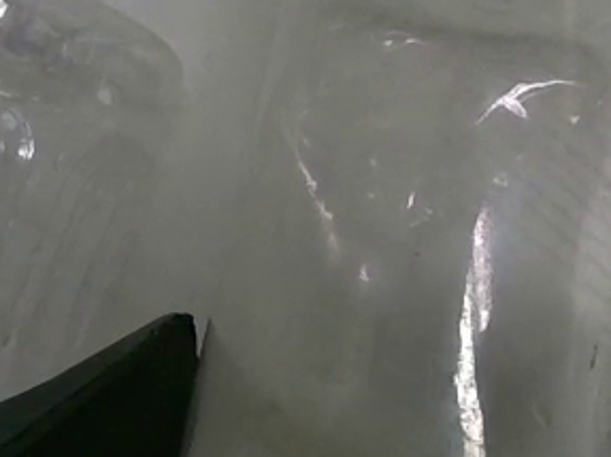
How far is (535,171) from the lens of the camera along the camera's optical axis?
0.148m

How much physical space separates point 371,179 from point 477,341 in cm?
3.3

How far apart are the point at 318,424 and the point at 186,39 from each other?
90mm

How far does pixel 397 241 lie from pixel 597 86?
0.169ft

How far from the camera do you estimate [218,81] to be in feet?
0.597

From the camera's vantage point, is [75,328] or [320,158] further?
[75,328]

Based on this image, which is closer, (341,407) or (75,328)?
(341,407)

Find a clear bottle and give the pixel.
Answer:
(441, 192)

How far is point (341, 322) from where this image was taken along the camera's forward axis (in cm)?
14.0

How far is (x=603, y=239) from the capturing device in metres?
0.151

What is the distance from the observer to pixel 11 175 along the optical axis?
0.187 metres

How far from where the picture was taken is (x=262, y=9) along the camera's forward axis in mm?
181

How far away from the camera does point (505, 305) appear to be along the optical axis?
5.53 inches

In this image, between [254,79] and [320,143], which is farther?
[254,79]

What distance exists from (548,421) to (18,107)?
4.98 inches

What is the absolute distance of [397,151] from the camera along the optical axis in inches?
5.80

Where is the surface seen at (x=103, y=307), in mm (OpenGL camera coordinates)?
(-41, -16, -183)

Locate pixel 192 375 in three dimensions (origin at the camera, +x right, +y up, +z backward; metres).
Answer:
(-0.018, -0.025, -0.147)
